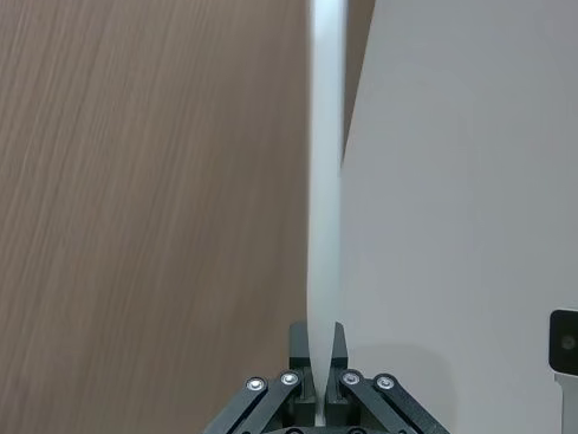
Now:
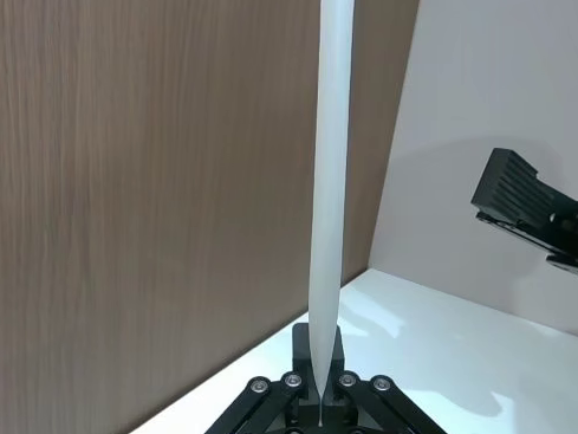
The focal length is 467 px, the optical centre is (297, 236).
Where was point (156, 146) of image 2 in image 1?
[92, 371]
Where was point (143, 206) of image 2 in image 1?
[69, 427]
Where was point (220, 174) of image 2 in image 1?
[145, 390]
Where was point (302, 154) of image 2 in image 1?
[222, 365]
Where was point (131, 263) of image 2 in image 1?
out of view
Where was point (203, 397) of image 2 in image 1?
out of view
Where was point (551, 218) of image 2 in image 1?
moved
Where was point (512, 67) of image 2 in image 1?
[404, 288]
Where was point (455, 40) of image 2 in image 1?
[358, 263]
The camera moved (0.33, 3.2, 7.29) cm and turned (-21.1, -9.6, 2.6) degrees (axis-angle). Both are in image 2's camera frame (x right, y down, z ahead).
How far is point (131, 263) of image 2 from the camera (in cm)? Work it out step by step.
Same point in image 1: out of view, so can't triangulate
Depth by eye: about 33.0 cm
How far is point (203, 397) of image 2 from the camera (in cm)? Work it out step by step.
Same point in image 1: out of view, so can't triangulate
Depth by eye: about 43.0 cm
